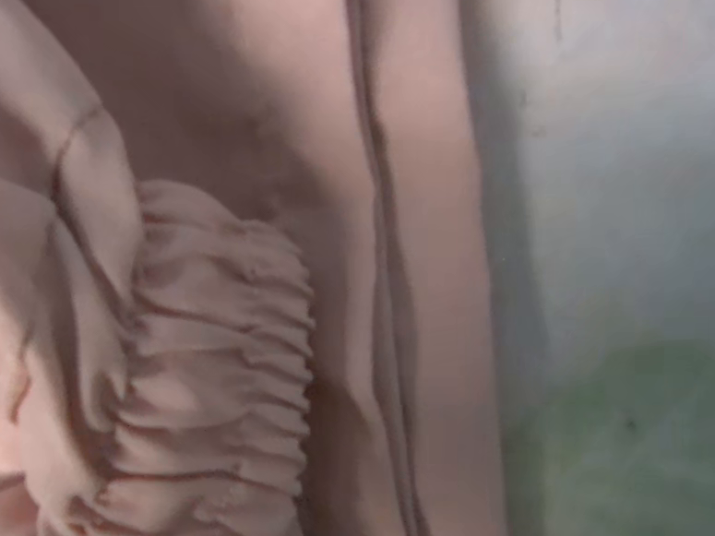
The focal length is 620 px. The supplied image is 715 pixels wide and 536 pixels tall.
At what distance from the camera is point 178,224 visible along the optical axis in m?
0.091

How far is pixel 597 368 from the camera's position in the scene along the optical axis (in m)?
0.099

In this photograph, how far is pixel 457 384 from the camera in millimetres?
104

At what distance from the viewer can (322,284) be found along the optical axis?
4.10 inches

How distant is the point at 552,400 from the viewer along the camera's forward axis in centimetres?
10.0

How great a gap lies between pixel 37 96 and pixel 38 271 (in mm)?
24

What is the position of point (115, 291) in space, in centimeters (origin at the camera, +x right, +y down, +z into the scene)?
(-3.4, 0.3, 8.4)

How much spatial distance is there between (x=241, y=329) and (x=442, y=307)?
34 millimetres

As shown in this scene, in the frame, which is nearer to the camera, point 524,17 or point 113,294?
point 113,294

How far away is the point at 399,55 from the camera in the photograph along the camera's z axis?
0.108 meters

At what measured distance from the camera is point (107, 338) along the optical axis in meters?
0.082

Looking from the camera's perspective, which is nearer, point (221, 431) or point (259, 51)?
point (221, 431)

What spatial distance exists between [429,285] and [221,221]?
3.5 cm

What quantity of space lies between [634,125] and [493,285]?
0.090 ft

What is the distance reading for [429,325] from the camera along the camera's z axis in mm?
105

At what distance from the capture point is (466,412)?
0.338ft

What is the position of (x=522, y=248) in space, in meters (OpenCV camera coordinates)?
(0.024, -0.002, 0.103)

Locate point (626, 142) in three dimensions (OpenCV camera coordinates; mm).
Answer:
(37, -16, 101)

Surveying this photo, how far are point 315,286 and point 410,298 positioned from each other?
0.015 metres
